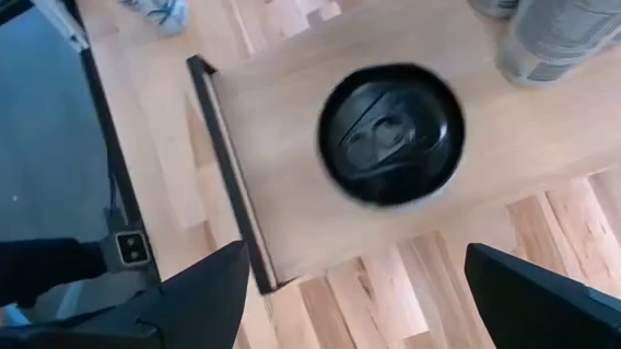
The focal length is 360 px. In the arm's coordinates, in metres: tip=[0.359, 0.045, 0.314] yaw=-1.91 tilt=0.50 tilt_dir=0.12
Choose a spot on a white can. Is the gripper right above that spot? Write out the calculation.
White can: pixel (562, 26)
Going straight down, the gripper lands at: (400, 236)
Error right in the picture: about 0.090 m
Error up in the picture: about 0.112 m
Picture right, in the arm's axes = (cos(yaw), sin(yaw)) = (cos(-1.91), sin(-1.91)) = (-0.333, -0.943)
Picture up, in the arm's axes = (-sin(yaw), cos(yaw)) = (0.943, -0.333)
Move = error right * picture right + error up * picture up = 0.090 * (-0.333, -0.943) + 0.112 * (0.943, -0.333) = (0.076, -0.122) m
New position = tip + move = (0.359, 0.045) + (0.076, -0.122) = (0.435, -0.077) m
Distance to move = sqrt(0.076^2 + (-0.122)^2) = 0.144 m
Lined up (within 0.02 m)? 0.144 >= 0.02, so no
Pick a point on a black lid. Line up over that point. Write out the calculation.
Black lid: pixel (393, 121)
Going straight down, the gripper lands at: (400, 236)
Error right in the picture: about -0.002 m
Error up in the picture: about 0.081 m
Picture right, in the arm's axes = (cos(yaw), sin(yaw)) = (cos(-1.91), sin(-1.91)) = (-0.333, -0.943)
Picture up, in the arm's axes = (-sin(yaw), cos(yaw)) = (0.943, -0.333)
Move = error right * picture right + error up * picture up = -0.002 * (-0.333, -0.943) + 0.081 * (0.943, -0.333) = (0.077, -0.025) m
New position = tip + move = (0.359, 0.045) + (0.077, -0.025) = (0.436, 0.020) m
Distance to move = sqrt(0.077^2 + (-0.025)^2) = 0.081 m
Lined up already (within 0.02 m)? 0.081 >= 0.02, so no
